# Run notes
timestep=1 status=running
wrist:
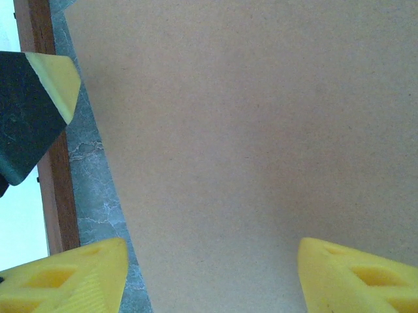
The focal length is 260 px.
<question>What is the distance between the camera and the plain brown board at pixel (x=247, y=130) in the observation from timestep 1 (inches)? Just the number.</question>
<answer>5</answer>
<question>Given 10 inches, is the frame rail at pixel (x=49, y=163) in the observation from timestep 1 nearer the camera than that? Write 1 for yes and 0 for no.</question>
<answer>1</answer>
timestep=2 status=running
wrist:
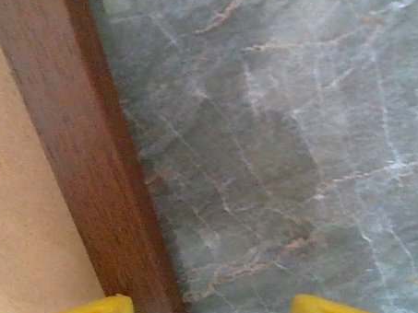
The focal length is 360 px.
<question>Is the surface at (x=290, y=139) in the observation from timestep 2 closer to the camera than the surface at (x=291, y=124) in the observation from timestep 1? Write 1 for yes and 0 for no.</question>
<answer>1</answer>
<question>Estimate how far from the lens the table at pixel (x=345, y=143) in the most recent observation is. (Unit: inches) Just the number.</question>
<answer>4</answer>
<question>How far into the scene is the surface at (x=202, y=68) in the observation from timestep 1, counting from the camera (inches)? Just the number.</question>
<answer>6</answer>
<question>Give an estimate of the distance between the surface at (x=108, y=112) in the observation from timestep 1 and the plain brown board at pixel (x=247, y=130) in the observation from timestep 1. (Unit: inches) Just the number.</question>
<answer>4</answer>
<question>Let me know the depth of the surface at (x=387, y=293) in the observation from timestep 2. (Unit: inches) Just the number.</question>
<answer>4</answer>
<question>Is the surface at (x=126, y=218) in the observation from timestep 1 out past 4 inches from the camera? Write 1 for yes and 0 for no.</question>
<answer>1</answer>
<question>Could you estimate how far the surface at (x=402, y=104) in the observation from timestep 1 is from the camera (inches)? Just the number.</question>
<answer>4</answer>
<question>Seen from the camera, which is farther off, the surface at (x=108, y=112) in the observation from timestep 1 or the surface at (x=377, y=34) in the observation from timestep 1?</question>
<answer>surface at (x=108, y=112) in the observation from timestep 1</answer>
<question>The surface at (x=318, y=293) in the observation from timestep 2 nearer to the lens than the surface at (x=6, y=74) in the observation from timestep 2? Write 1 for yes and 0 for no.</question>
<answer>0</answer>
